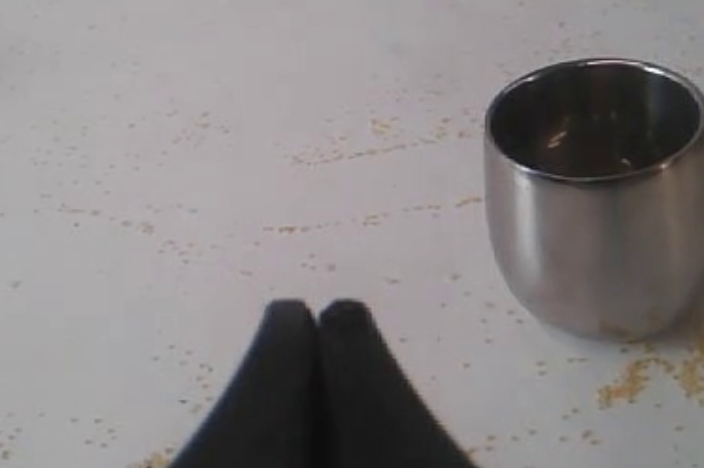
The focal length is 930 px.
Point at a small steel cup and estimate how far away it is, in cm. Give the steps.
Location: (601, 153)
Edges: (603, 59), (603, 336)
Apparent span = 336 − 59 = 277 px
True span ≈ 9.1 cm
Distance = focal length × true span ÷ apparent span = 930 × 9.1 ÷ 277 = 30.6 cm
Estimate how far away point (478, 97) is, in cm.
44.3
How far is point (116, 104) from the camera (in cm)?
51.9
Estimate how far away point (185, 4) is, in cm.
61.3
